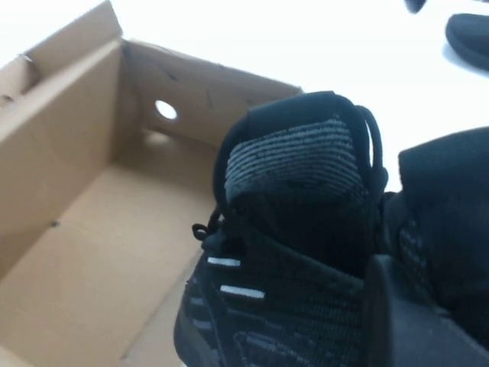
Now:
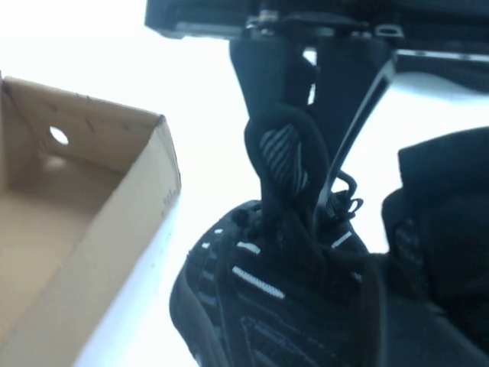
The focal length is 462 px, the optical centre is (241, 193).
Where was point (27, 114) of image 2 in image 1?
[139, 83]
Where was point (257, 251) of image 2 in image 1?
moved
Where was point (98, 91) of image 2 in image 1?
hidden
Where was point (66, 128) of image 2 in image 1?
[176, 102]
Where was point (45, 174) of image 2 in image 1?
[148, 149]
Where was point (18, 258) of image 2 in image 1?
[124, 232]
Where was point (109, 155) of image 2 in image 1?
[220, 133]
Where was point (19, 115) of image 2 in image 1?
[131, 84]
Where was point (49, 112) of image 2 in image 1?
[166, 81]
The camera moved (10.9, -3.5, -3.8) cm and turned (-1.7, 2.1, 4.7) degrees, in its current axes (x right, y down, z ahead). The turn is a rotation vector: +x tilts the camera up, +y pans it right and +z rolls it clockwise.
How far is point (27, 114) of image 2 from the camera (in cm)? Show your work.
Match in image 1: (139, 83)
Lens distortion: small
Without the rotation = (139, 83) rotated by (1.7, -2.1, -4.7) degrees = (111, 77)
Parallax in x = 111 - 27 = 84 px
Pixels from centre = 111 - 241 = -130 px
Depth = (focal length * move right - pixels from centre * move ahead) / parallax = (462 * 10.9 - (-130) * (-3.8)) / 84 = (5035.8 - 494) / 84 = 4541.8 / 84 = 54.1 cm
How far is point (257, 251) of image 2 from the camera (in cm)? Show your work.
Match in image 1: it moved, so can't triangulate
Estimated depth: about 15.7 cm
